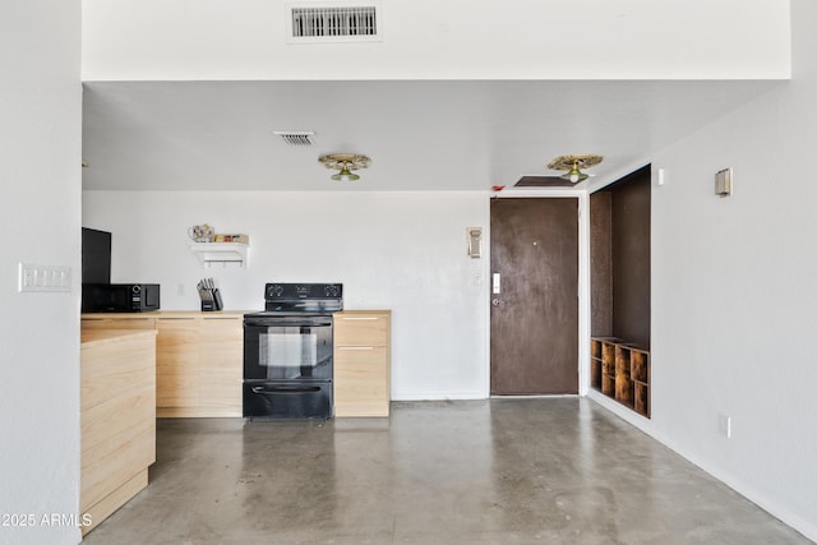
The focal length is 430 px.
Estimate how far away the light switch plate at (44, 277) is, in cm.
168.2
